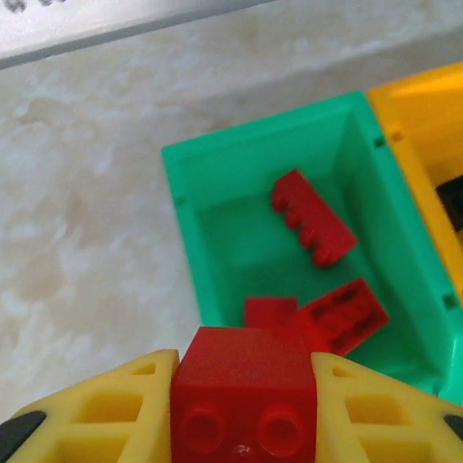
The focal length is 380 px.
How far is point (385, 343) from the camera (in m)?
0.240
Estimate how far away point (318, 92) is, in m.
0.307
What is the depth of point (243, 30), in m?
0.330
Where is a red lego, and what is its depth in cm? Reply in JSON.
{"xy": [243, 396], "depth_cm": 6.6}
